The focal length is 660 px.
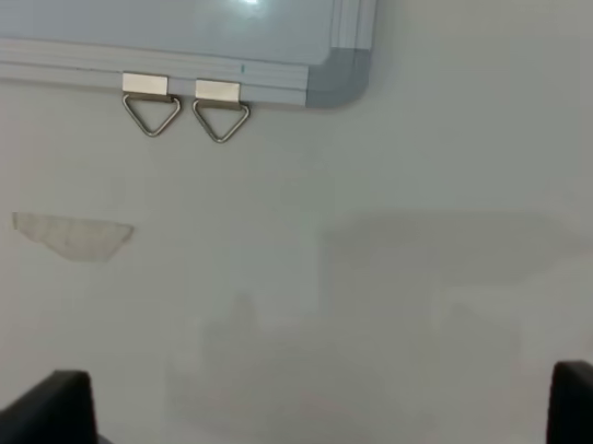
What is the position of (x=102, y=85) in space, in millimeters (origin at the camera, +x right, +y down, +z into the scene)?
(-81, -57, 283)

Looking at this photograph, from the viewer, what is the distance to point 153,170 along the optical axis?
293 mm

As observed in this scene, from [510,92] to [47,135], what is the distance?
199 millimetres

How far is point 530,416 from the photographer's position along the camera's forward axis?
0.32 m

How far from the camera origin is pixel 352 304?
30.6cm

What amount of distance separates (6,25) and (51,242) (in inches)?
3.65

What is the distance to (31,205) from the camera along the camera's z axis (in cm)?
29.7

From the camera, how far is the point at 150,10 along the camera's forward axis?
277mm

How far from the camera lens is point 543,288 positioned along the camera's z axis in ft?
1.00

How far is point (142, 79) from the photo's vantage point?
281 mm

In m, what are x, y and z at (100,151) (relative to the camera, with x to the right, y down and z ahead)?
(-0.085, -0.031, 0.292)

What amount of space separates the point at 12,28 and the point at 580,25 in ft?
0.77

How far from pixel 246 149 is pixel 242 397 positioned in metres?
0.12

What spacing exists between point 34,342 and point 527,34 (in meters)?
0.26

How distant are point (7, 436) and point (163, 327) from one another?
0.725ft

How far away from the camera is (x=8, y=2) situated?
0.907ft

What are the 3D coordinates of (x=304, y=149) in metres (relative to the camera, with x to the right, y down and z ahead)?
(0.004, -0.032, 0.291)

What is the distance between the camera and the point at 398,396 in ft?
1.04
